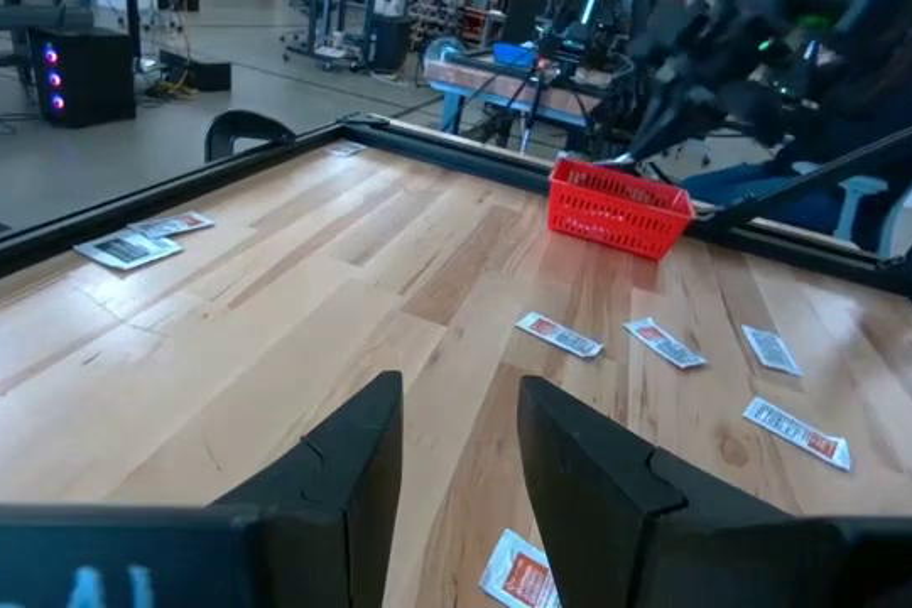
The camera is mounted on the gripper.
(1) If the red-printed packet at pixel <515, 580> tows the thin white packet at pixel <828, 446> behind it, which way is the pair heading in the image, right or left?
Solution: Left.
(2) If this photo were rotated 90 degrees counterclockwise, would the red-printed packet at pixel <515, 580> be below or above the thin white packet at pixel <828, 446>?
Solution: Below.
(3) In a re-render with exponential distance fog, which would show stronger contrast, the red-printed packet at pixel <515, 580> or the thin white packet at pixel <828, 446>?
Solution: The red-printed packet.
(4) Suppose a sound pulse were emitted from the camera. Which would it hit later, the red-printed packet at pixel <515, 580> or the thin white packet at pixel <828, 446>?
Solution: The thin white packet.
